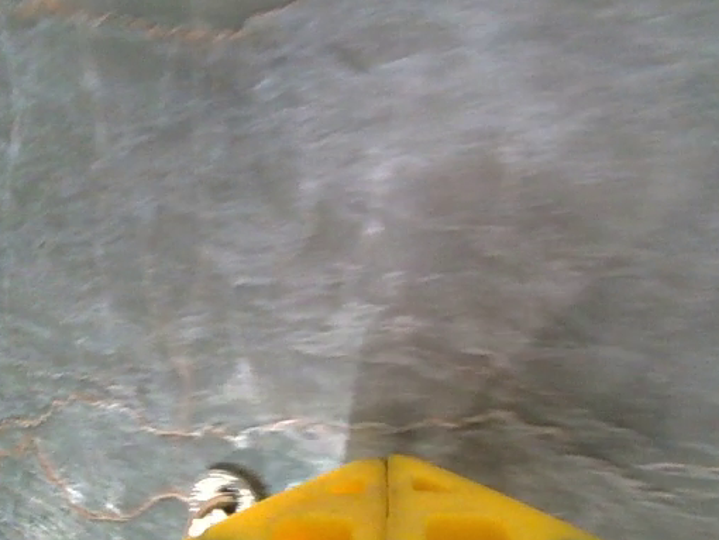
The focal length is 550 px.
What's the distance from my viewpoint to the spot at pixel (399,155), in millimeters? 96 millimetres.
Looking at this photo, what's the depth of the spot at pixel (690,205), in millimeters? 84 millimetres.
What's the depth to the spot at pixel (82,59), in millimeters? 113 millimetres.
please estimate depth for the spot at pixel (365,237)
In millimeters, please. 98 millimetres.
